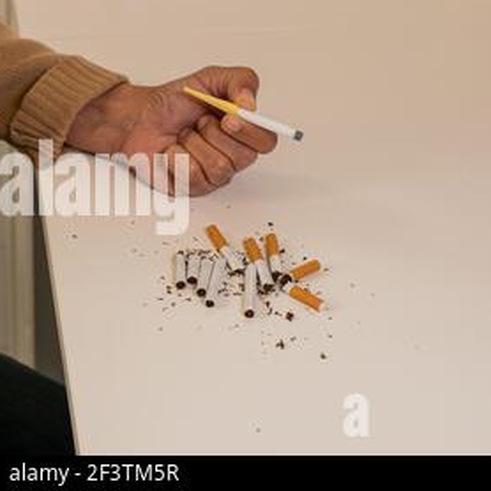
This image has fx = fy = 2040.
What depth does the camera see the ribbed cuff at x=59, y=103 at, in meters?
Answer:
About 1.588 meters from the camera.
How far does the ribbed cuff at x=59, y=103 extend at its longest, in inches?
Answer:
Around 3.5 inches, longest side.
